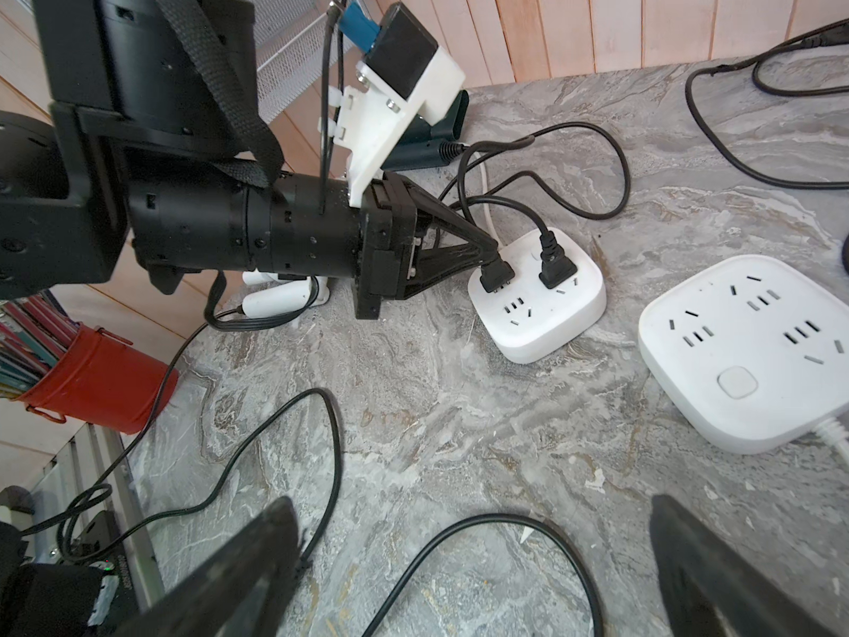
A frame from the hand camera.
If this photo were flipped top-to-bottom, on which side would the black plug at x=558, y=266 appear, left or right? Right.
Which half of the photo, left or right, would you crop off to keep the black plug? Left.
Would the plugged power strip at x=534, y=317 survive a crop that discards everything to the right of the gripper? No.
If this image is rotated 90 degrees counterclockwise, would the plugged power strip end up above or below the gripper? Above.
